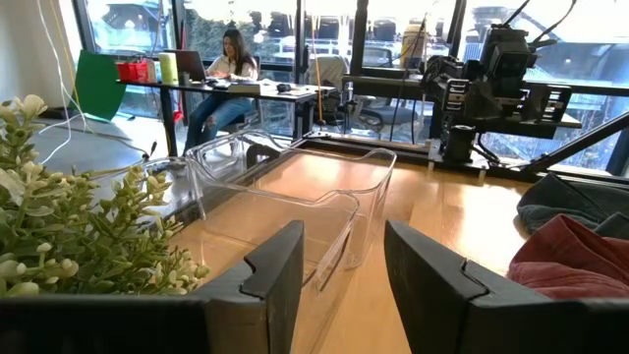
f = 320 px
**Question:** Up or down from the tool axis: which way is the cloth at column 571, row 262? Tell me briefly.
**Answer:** You'd move down.

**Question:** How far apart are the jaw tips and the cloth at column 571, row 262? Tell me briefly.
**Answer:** 13.5 inches from the fingertips.

